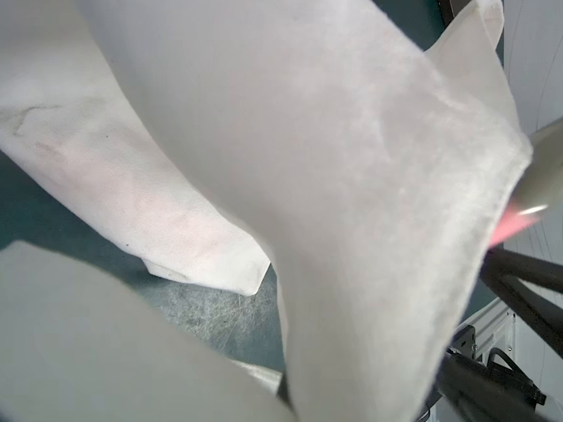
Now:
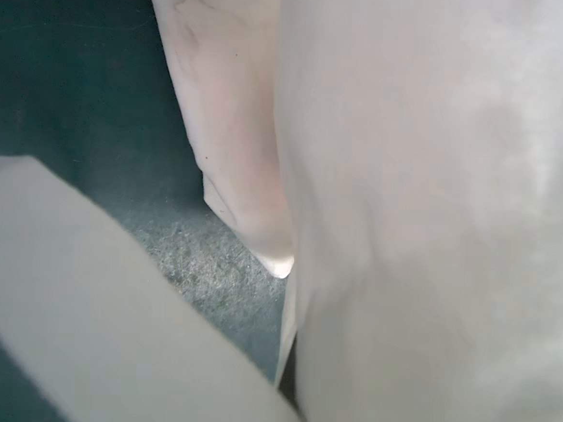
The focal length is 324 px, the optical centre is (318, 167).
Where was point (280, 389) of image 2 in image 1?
on the gripper
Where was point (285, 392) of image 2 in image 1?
on the gripper
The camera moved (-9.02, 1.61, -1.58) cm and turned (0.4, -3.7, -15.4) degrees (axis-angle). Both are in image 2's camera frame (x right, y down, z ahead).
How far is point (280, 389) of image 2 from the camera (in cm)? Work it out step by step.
In image 1: it moves with the camera, so can't triangulate
Depth ≈ 7.6 cm
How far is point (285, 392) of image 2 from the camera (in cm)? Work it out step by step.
In image 1: it moves with the camera, so can't triangulate
Depth ≈ 7.2 cm
